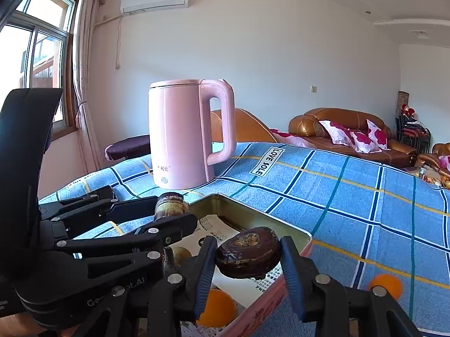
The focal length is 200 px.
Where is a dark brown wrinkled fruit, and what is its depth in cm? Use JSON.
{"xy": [252, 253], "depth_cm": 10.3}
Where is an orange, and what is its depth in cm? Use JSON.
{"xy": [220, 311], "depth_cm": 13.1}
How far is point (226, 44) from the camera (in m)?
1.837
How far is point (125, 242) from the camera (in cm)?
9.3
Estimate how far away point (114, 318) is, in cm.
4.6
